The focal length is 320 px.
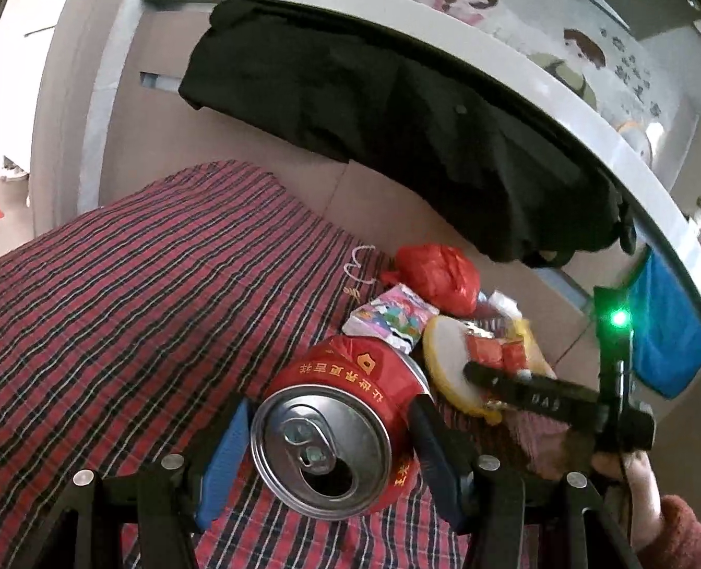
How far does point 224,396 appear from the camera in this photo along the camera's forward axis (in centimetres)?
16.6

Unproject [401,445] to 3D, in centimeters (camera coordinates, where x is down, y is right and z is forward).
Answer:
(5.5, 1.8, 9.9)

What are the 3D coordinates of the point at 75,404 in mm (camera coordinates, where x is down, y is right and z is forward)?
(59, -144, 113)

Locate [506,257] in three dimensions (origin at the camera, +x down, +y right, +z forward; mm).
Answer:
(-35, 186, 351)

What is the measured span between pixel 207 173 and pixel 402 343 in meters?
0.311

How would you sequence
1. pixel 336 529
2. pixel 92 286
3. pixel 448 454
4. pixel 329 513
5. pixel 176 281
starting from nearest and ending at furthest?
pixel 448 454 < pixel 329 513 < pixel 336 529 < pixel 92 286 < pixel 176 281

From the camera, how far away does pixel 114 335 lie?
0.519 ft

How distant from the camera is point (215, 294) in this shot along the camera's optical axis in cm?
23.0

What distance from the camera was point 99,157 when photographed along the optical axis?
0.479 meters

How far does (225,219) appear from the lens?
0.323 meters

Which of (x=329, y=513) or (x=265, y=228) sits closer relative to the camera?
(x=329, y=513)

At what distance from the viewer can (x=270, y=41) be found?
0.327 metres

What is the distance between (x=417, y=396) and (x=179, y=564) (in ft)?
0.306

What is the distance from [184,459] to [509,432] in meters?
0.285

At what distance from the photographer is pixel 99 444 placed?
0.106 m

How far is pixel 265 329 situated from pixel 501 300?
27.5 centimetres

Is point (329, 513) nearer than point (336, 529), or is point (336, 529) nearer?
point (329, 513)

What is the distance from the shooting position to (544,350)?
0.442 meters

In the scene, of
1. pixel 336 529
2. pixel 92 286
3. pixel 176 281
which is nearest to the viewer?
pixel 336 529

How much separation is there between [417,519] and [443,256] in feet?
0.830

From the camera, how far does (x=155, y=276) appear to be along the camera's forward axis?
0.711ft

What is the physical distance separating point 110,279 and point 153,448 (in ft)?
0.449

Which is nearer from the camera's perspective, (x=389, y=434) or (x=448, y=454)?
(x=448, y=454)
